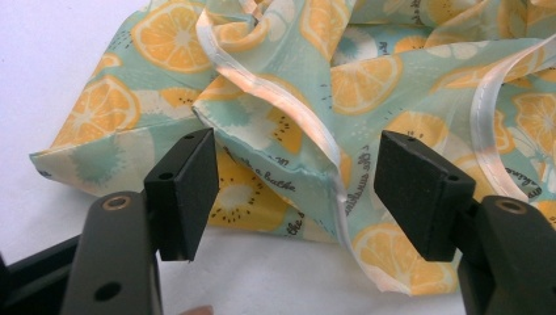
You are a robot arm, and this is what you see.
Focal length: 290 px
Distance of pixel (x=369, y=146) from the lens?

Depth: 123 millimetres.

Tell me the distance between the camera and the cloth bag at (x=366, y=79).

It's 143 millimetres away.

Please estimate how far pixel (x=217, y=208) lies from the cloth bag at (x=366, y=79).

96 millimetres or so.

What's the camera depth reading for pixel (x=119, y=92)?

Approximately 132 millimetres.

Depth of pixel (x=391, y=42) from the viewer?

Close to 213 millimetres.

